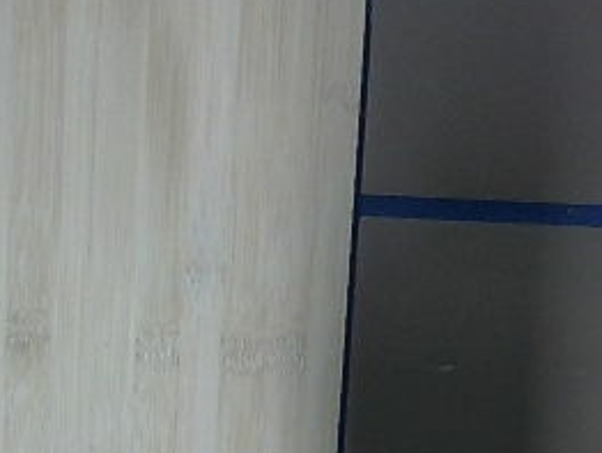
(1) How far away from the viewer does point column 157, row 215 sit?
Solution: 47 cm
(2) Estimate the real-world distance between point column 24, row 93 and point column 430, row 169.
Solution: 18 cm
(3) what depth is point column 589, row 118 at
Solution: 48 cm
(4) Straight-line distance, point column 8, row 265 to point column 577, row 318?
Solution: 26 cm
